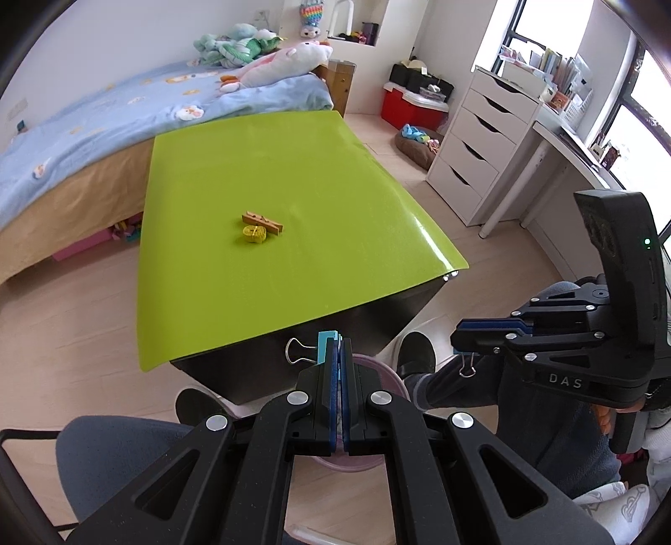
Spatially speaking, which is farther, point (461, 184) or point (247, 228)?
point (461, 184)

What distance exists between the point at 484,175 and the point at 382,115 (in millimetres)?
1139

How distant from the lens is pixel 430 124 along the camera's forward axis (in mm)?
1495

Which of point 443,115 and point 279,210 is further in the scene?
point 443,115

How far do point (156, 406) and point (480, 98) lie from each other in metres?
1.513

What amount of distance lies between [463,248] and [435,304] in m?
0.353

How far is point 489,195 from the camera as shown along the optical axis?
2.981 ft

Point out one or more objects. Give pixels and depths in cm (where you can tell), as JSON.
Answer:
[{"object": "red box", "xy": [409, 107], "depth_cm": 137.9}, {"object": "blue binder clip", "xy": [322, 338]}, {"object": "bed", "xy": [97, 126]}, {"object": "wooden floor", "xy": [63, 302]}, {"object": "crumpled yellow wad", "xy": [254, 234], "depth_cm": 30.8}, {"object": "desk", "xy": [562, 147]}]

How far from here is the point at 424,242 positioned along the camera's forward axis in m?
0.377

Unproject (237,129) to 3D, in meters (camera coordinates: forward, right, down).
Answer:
(0.485, -0.234, -0.356)

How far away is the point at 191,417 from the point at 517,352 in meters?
0.588

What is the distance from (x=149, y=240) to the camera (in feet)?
0.969

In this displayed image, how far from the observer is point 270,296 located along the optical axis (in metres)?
0.280

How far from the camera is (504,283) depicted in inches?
36.60

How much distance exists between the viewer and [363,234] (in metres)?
0.361

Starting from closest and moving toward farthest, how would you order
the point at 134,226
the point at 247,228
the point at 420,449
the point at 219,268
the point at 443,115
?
the point at 420,449
the point at 219,268
the point at 247,228
the point at 134,226
the point at 443,115

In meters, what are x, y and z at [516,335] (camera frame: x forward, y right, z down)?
(0.134, 0.114, 0.033)

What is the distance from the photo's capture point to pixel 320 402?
7.9 cm
